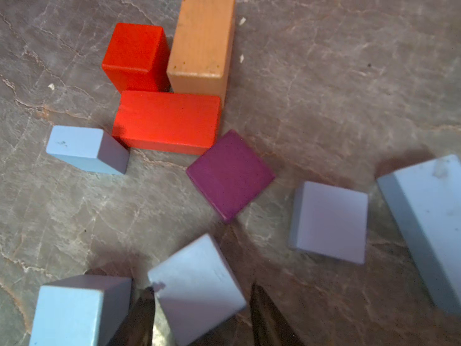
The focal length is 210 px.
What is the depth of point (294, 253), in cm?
10.9
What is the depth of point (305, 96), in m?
0.128
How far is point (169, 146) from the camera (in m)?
0.119
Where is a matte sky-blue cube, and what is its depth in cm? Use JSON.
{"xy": [84, 147], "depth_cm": 10.3}
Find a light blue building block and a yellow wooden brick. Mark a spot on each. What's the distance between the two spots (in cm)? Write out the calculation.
Light blue building block: pixel (445, 252), depth ≈ 8.9 cm
Yellow wooden brick: pixel (203, 41), depth ≈ 11.0 cm
Difference across the image ≈ 14.1 cm
Depth difference = 11.0 - 8.9 = 2.1 cm
Straight-line distance = √(difference across the image² + depth difference²) = √(14.1² + 2.1²) = 14.3 cm
